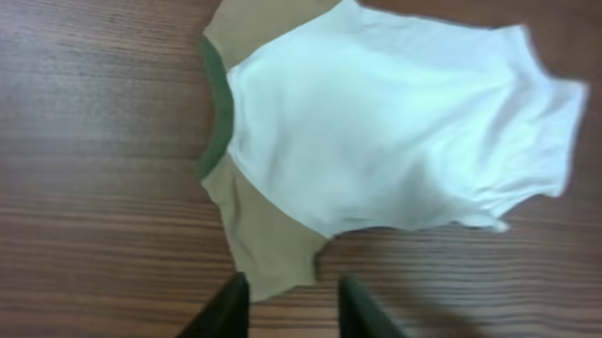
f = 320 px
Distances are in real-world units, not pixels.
the point at <328, 256> ↔ the point at <434, 246> distance:
0.117 m.
the point at <124, 77> camera range:
0.265 m.
the point at <328, 256> distance from viewpoint:
0.319 m.
measured depth of the point at <182, 242>:
0.288 m.
depth order the point at <102, 31> vs the point at <434, 246> - farther:
The point at <434, 246>.
point-to-point distance the point at <182, 242>–the point at <8, 225>:
0.137 m.
the point at <39, 33> ↔ the point at <102, 31> distance:
0.046 m.
